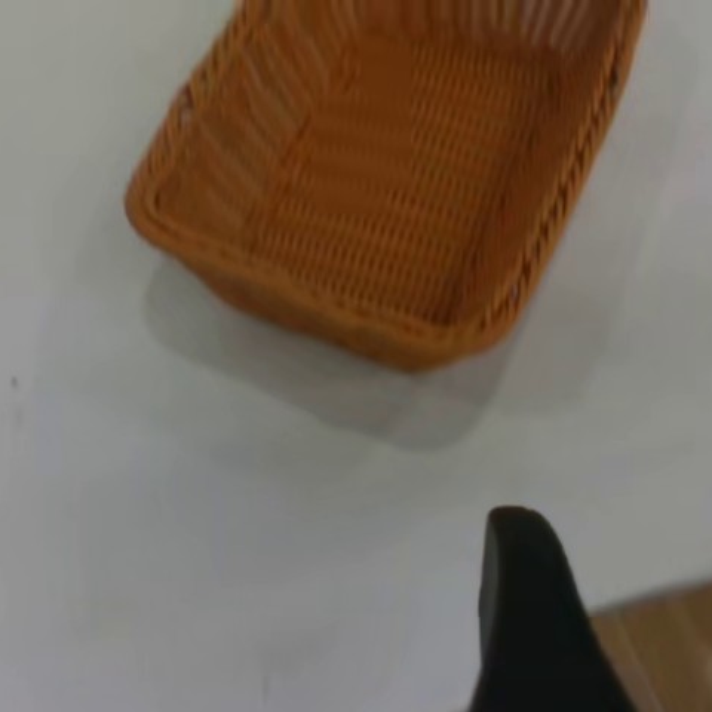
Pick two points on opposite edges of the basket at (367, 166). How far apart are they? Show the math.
Physical size ≈ 20.9 cm
Edge pixels: (202, 62), (573, 205)
Size in the image = √((573 - 202)² + (205 - 62)²) = 398 px
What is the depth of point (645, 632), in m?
0.433
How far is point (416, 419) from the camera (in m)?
0.490
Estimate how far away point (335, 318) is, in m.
0.410
